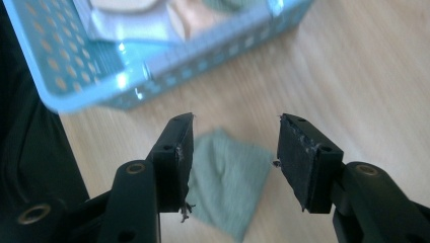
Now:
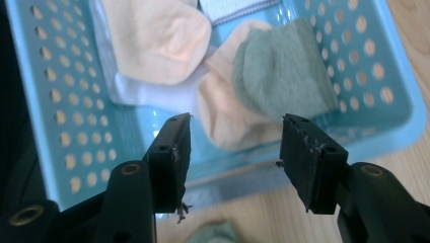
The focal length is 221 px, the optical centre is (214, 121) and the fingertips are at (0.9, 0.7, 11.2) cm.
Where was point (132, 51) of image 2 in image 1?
out of view
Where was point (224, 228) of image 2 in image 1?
[217, 133]
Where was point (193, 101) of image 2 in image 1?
[167, 26]
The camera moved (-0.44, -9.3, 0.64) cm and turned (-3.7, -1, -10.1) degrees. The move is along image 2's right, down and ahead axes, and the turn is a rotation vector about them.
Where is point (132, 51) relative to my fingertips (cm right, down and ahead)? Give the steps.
Same point in image 1: out of view, so can't triangulate
Depth by eye ~ 18.8 cm
Right of the camera = (x - centre x) * depth / focal length = (132 - 214) * 18.8 / 221 = -7.0 cm
Down from the camera = (y - centre y) * depth / focal length = (51 - 121) * 18.8 / 221 = -6.0 cm
From the fingertips = (right, down, depth) - fingertips = (-7.0, -6.0, 18.8) - (0.9, 0.7, 11.2) = (-7.9, -6.7, 7.6) cm
Between the fingers? no
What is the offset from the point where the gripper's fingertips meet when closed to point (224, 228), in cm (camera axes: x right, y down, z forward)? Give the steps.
Same point in image 1: (217, 133)
Lens distortion: small
Corrected for the turn = (217, 133) rotated by (3.7, 1, 10.1) degrees = (220, 119)
Disparity in y = 119 - 228 = -109 px
Pixels from centre = 119 - 121 = -2 px
Depth = (focal length * move down - pixels from centre * move ahead) / disparity = (221 * (-9.3) - (-2) * 0.64) / (-109) = (-2055.3 - (-1.28)) / (-109) = -2054.02 / (-109) = 18.8 cm
Right of the camera = (x - centre x) * depth / focal length = (224 - 214) * 18.8 / 221 = 0.9 cm
Down from the camera = (y - centre y) * depth / focal length = (228 - 121) * 18.8 / 221 = 9.1 cm
From the fingertips = (right, down, depth) - fingertips = (0.9, 9.1, 18.8) - (0.9, 0.7, 11.2) = (0.0, 8.4, 7.6) cm
Between the fingers? no
